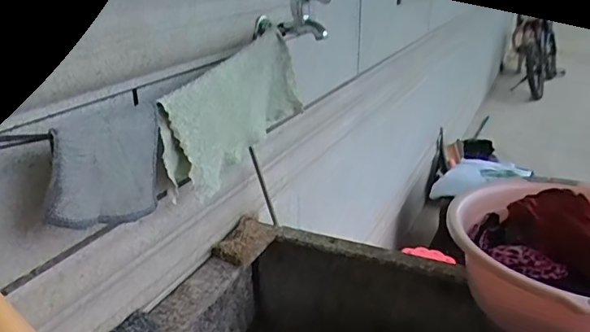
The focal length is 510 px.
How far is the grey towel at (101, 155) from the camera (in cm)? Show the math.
Edges: (108, 108), (108, 224)
Physical size ≈ 11.3 cm
Size in the image = 224 - 108 = 116 px
Distance = focal length * physical size / size in the image = 510 * 11.3 / 116 = 49.7 cm
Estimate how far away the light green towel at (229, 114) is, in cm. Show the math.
Edges: (162, 159), (295, 76)
Physical size ≈ 20.9 cm
Size in the image = sqrt((295 - 162)^2 + (159 - 76)^2) = 157 px
Distance = focal length * physical size / size in the image = 510 * 20.9 / 157 = 67.9 cm
